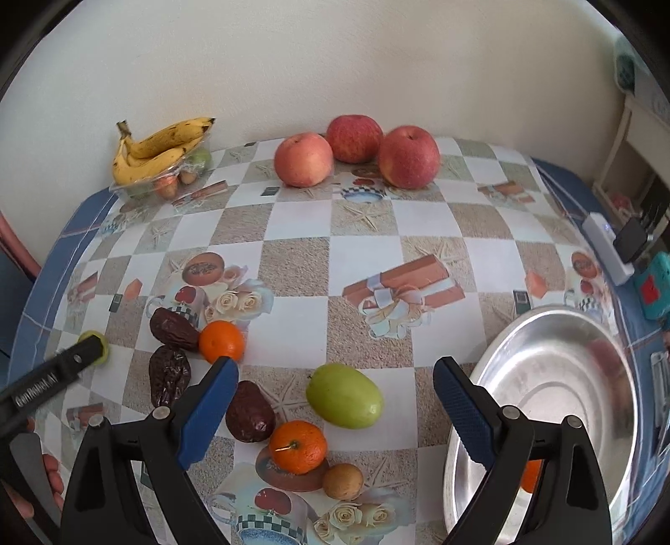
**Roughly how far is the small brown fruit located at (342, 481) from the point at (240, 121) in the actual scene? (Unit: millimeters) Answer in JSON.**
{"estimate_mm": 478}

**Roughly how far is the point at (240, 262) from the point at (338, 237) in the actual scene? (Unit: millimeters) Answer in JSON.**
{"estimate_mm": 95}

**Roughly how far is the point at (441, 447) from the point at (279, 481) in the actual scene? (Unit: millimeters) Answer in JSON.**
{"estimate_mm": 113}

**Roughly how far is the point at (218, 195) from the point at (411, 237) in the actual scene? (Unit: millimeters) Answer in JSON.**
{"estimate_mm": 247}

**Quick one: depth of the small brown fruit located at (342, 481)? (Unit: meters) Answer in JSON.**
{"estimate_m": 0.118}

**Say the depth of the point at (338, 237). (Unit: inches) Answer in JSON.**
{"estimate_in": 9.2}

